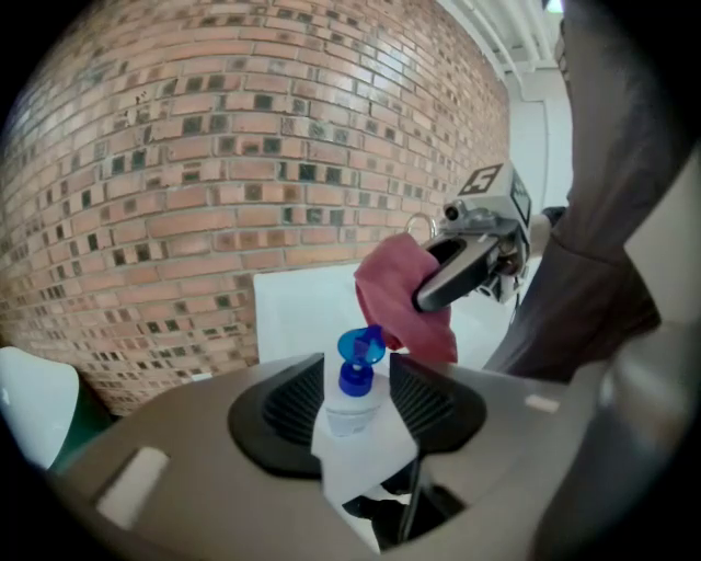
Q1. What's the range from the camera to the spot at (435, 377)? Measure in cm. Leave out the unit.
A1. 6.3

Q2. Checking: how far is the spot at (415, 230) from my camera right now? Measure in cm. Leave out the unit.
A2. 70.4

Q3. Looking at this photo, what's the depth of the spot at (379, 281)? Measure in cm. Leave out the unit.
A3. 13.3

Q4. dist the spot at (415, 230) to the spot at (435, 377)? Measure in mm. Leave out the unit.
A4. 734

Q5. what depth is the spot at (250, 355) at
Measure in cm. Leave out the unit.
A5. 55.0

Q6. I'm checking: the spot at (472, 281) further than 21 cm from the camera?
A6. no

